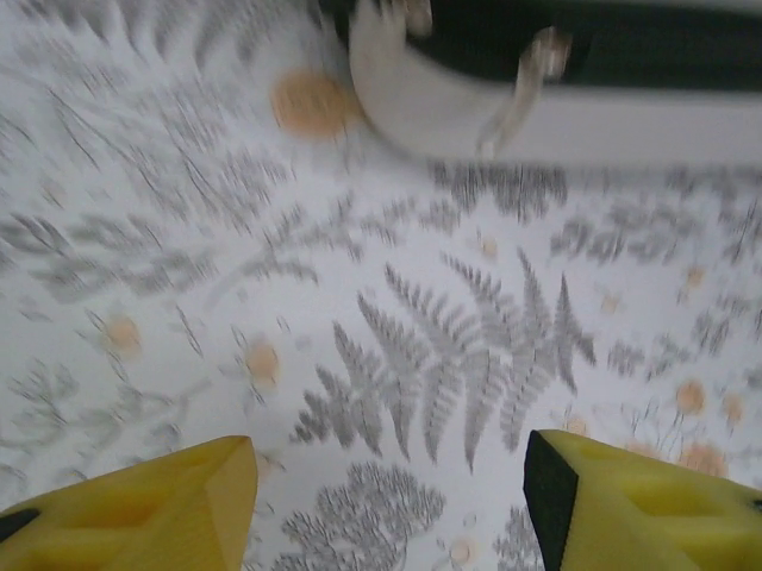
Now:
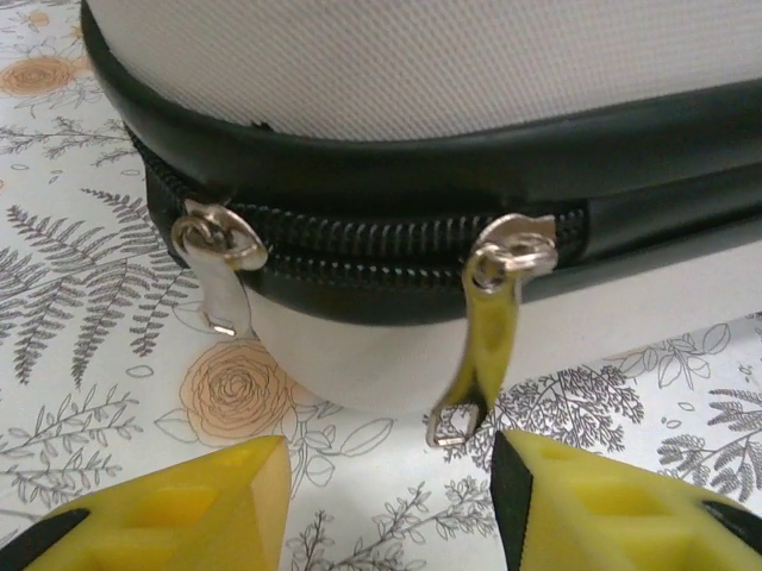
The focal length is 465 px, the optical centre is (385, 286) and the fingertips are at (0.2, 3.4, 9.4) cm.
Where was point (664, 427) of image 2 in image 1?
[575, 211]
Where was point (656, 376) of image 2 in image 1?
[585, 183]
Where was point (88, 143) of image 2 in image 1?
out of view
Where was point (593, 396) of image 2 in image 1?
[540, 184]
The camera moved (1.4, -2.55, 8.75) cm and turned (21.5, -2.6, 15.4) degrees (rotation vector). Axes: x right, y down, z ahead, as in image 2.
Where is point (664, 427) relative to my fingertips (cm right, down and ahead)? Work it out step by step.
Same point in image 1: (575, 211)
Lens distortion: small
Without the rotation = (575, 211) rotated by (-21.5, 2.6, -15.4) degrees = (594, 334)
Shift in y = 334 - 427 = -93 px
Pixels from centre = 334 - 286 = 48 px
Depth = (focal length · move down - pixels from centre · move ahead) / shift = (465 · (-2.55) - 48 · 8.75) / (-93) = (-1185.75 - 420) / (-93) = -1605.75 / (-93) = 17.3 cm
Right of the camera = (x - centre x) · depth / focal length = (664 - 385) · 17.3 / 465 = 10.4 cm
Down from the camera = (y - centre y) · depth / focal length = (427 - 286) · 17.3 / 465 = 5.2 cm
Offset = (right, down, depth) - fingertips = (10.4, 5.2, 17.3) - (0.2, 3.4, 9.4) = (10.2, 1.8, 7.9) cm
Is that point where the fingertips would close? no
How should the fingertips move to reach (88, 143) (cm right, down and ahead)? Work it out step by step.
Same point in image 1: out of view, so can't triangulate
Depth by eye ≈ 23.3 cm
Right of the camera ≈ -15.0 cm
Down from the camera ≈ -7.3 cm
Offset = (right, down, depth) - fingertips = (-15.0, -7.3, 23.3) - (0.2, 3.4, 9.4) = (-15.2, -10.7, 13.9) cm
Is that point where the fingertips would close? no
